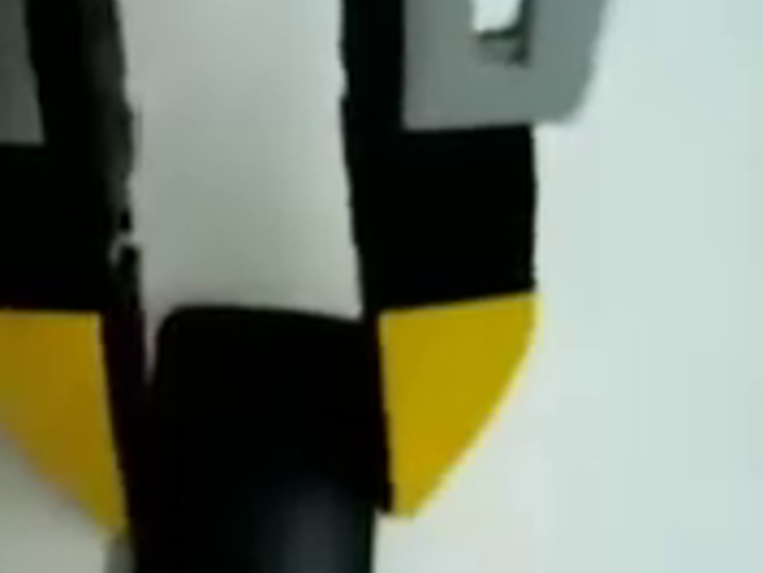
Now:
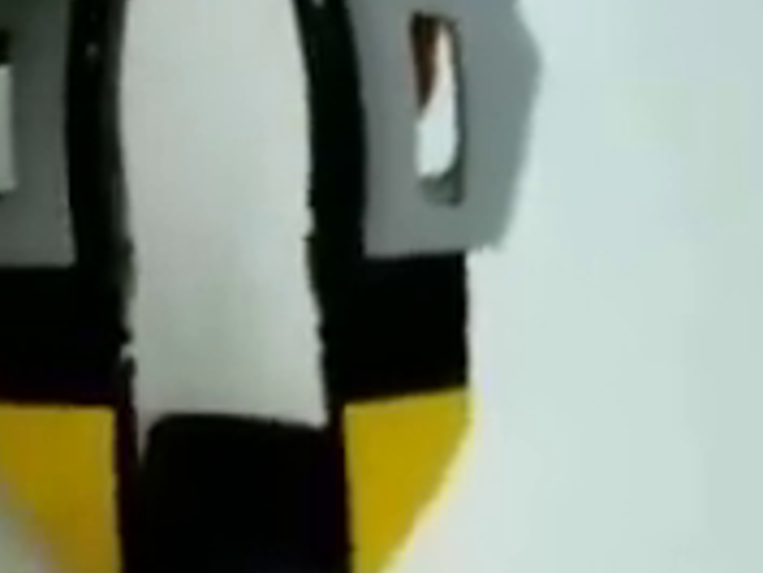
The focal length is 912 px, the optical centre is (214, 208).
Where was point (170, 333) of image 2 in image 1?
[181, 220]
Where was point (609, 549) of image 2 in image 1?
[682, 481]
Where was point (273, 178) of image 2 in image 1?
[307, 33]
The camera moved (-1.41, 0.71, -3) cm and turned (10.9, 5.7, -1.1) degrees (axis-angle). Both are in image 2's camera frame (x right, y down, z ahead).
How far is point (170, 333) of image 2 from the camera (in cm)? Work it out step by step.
In image 1: (181, 220)
Lens distortion: small
Corrected for the turn = (181, 220) rotated by (-10.9, -5.7, 1.1) degrees = (86, 396)
Disparity in x = 86 − 170 = -84 px
Pixels from centre = 86 − 214 = -128 px
Depth = (focal length × move right − pixels from centre × move ahead) ÷ disparity = (912 × (-1.41) − (-128) × (-3)) ÷ (-84) = (-1285.92 − 384) ÷ (-84) = -1669.92 ÷ (-84) = 19.9 cm
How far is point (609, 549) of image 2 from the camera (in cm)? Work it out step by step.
In image 1: (682, 481)
Lens distortion: too large to triangulate
Depth ≈ 17.7 cm
